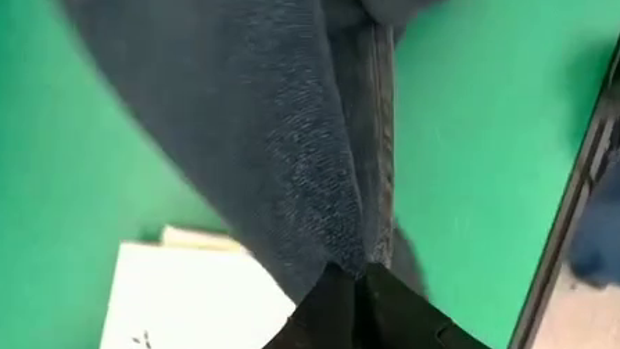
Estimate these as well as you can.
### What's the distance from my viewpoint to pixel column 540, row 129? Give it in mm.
around 373 millimetres

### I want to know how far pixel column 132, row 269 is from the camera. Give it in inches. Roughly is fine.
around 14 inches

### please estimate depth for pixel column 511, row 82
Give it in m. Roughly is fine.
around 0.37 metres

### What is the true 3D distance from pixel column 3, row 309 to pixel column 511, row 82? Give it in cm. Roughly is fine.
around 45 centimetres

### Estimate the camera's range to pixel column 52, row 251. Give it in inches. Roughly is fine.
around 14 inches

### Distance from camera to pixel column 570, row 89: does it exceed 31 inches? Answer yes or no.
no

